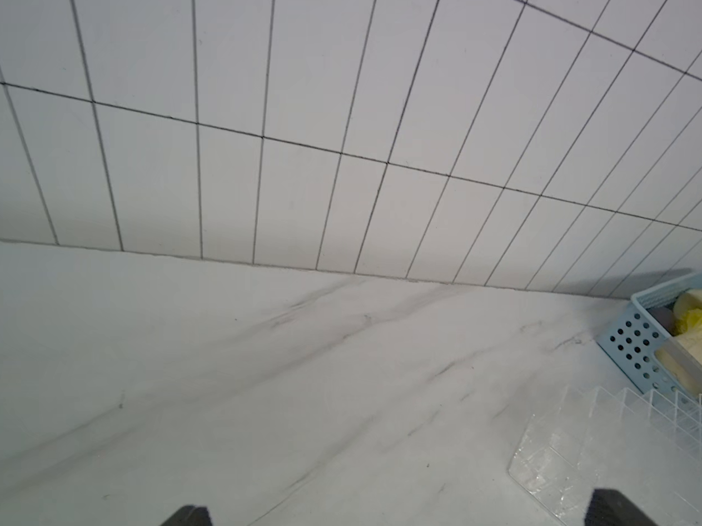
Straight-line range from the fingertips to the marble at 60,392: 12.1 inches.
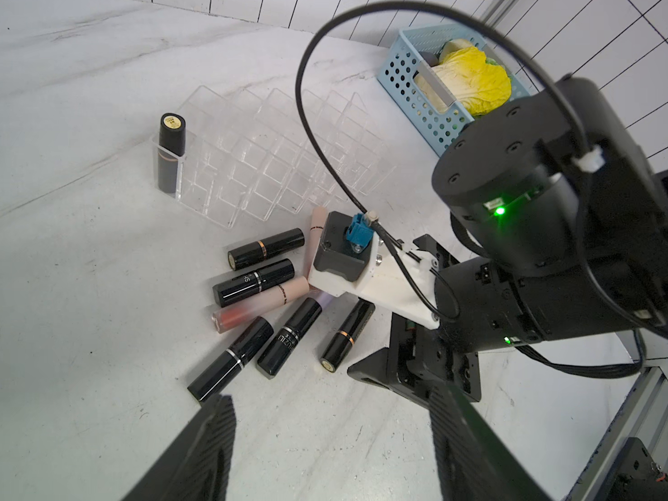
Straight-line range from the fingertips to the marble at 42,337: 8.9 inches.
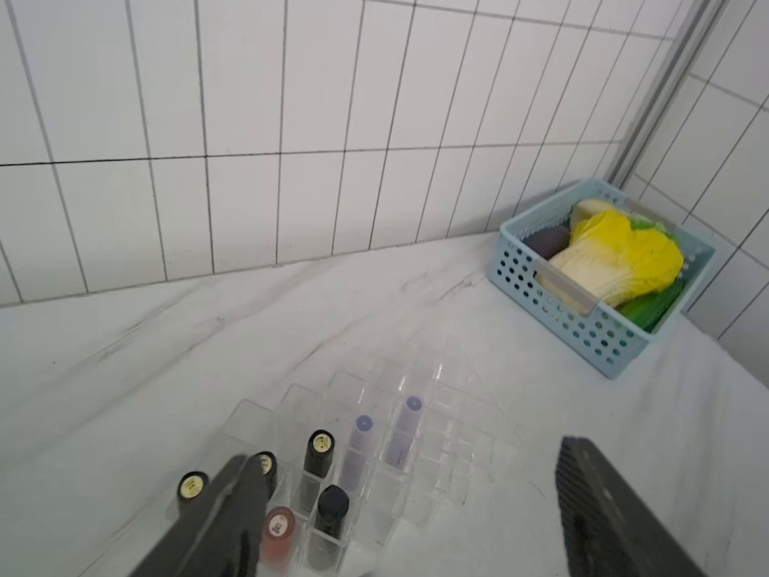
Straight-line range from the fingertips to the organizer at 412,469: 12.2 inches.
